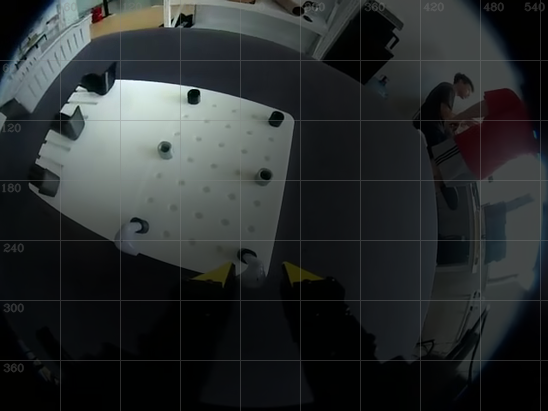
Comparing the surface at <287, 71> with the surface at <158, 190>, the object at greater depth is the surface at <287, 71>.
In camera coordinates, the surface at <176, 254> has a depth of 11.6 centimetres.
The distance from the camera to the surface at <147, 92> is 13.4 centimetres.
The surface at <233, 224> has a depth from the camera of 13.3 centimetres.
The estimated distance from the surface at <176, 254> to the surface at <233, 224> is 4.8 centimetres.
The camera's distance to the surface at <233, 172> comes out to 14.2 centimetres.
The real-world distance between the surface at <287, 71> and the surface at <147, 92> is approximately 17.9 centimetres.
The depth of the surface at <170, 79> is 15.1 centimetres.
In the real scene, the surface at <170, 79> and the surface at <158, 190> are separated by 13.5 centimetres, point to point.
